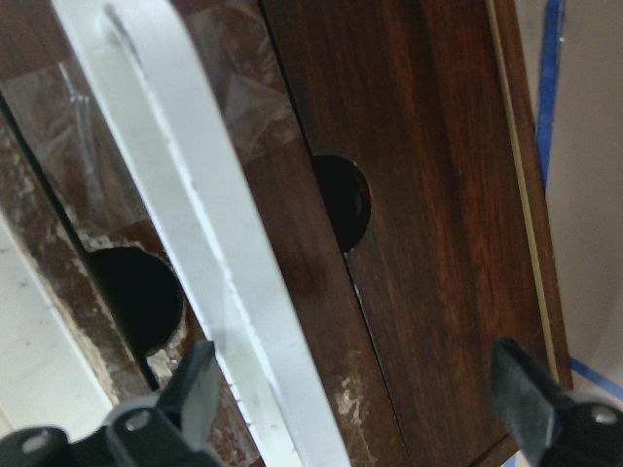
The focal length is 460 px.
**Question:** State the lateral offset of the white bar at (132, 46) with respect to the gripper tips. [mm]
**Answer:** Left: 56 mm.

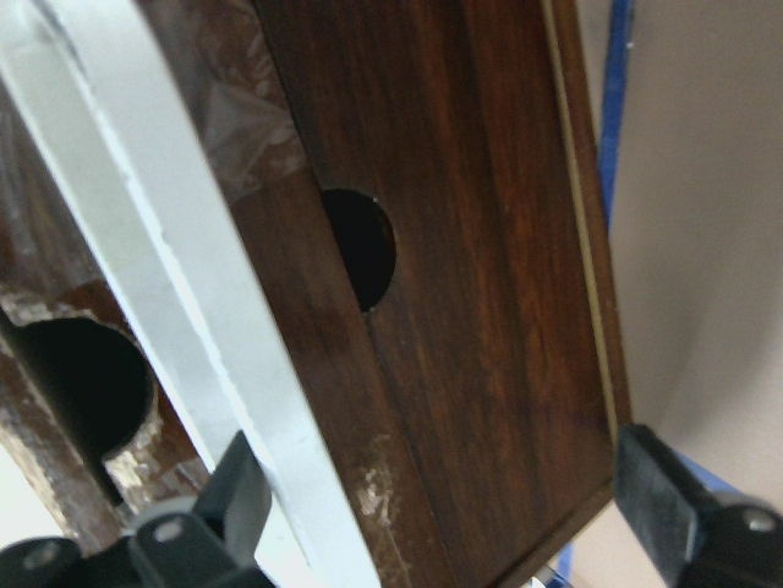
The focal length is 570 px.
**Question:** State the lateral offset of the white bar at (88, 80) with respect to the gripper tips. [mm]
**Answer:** Left: 65 mm.

